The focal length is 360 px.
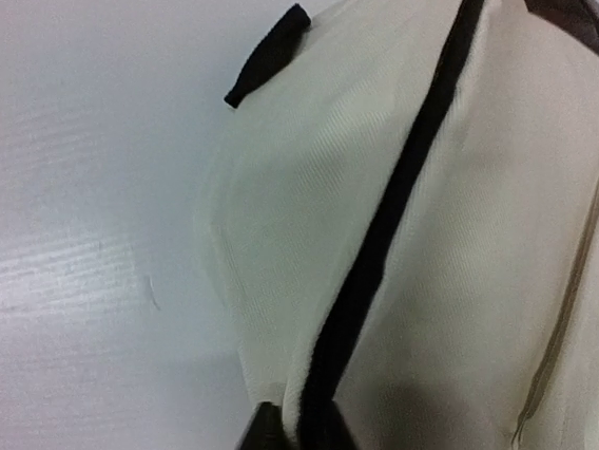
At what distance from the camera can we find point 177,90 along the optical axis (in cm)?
17.7

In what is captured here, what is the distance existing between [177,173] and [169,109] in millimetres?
35

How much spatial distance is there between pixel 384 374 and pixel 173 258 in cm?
11.5

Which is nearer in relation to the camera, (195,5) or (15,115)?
(15,115)

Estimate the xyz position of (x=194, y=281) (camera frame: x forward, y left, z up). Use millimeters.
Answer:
(174, 52, -28)

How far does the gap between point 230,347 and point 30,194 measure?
13.0cm

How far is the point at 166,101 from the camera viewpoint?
175mm

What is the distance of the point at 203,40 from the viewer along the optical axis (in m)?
0.18

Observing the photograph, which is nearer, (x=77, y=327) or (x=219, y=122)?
(x=77, y=327)

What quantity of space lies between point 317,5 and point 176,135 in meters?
0.13

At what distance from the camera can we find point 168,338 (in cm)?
16.8

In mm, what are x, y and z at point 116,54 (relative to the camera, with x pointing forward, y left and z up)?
(167, 100, 93)

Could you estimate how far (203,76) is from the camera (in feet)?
0.60

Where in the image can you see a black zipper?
[394, 210]

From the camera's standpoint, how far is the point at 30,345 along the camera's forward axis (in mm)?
142

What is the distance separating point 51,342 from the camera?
5.78 inches

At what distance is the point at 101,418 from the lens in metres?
0.15
